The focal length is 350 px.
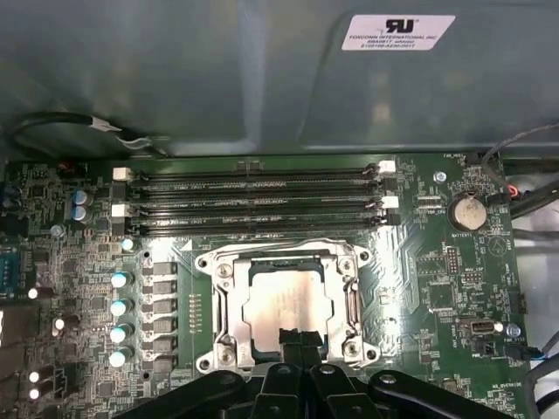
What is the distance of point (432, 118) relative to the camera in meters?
0.172

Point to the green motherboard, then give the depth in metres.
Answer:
[419,271], 0.209 metres

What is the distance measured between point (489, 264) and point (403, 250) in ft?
0.181

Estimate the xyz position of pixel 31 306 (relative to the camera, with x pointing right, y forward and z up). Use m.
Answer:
(-0.134, 0.184, -0.050)

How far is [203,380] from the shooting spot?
0.341ft

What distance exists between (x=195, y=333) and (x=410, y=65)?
17.0 centimetres

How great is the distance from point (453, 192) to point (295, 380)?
0.167 meters

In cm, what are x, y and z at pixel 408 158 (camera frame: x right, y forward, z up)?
(8.2, 21.9, 3.5)

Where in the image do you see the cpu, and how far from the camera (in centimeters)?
(293,298), 19.4 centimeters

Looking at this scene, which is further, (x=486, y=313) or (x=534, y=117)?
(x=486, y=313)

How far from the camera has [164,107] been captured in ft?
0.506

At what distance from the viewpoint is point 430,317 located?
0.205 metres

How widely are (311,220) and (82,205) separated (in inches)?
5.21

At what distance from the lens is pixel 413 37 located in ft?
0.356

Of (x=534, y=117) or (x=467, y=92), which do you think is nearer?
(x=467, y=92)

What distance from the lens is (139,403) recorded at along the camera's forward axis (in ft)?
0.616

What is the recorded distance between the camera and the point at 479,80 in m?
0.136

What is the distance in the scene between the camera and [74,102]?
5.73 inches

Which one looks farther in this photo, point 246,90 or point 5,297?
point 5,297
